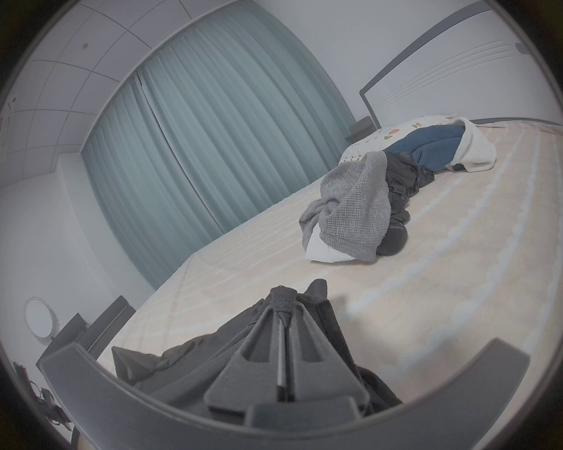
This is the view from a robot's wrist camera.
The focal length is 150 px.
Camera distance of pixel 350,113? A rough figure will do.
1.2 meters
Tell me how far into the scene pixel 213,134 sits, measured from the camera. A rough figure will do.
1.2 meters
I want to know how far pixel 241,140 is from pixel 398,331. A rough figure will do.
1.5 meters
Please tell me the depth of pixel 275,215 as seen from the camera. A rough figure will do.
0.8 meters
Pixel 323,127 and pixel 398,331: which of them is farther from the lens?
Pixel 323,127
